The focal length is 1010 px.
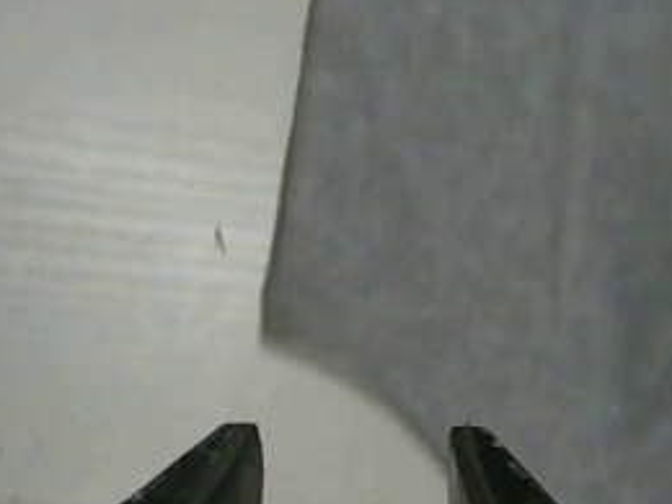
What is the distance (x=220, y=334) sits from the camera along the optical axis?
0.723 ft

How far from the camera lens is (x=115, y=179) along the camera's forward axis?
0.214m

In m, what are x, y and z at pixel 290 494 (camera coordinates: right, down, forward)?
(-0.010, 0.055, 0.223)

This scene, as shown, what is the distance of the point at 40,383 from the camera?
0.657 ft

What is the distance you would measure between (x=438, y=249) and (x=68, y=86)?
0.313ft

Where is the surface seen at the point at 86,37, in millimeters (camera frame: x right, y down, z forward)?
(-51, -44, 215)

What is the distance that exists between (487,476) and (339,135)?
0.140m

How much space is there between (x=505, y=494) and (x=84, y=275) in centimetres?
12.4

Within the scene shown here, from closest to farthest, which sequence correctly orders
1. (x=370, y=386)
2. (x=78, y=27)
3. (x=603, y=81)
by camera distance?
1. (x=78, y=27)
2. (x=370, y=386)
3. (x=603, y=81)

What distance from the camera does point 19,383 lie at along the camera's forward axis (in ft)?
0.651

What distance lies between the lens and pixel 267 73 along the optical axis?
23.5 centimetres

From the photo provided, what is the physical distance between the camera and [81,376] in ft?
0.670

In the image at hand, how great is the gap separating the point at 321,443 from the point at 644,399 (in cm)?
10.5

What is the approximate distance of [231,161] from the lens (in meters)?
0.227

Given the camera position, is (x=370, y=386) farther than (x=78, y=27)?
Yes

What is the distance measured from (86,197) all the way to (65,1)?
41 mm

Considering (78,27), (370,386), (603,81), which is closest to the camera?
(78,27)

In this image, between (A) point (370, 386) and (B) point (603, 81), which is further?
(B) point (603, 81)

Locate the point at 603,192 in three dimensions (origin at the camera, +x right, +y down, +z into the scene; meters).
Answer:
(0.075, -0.016, 0.283)

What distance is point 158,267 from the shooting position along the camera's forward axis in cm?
21.6

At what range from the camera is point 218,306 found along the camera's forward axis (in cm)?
22.1

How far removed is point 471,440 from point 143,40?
128 mm
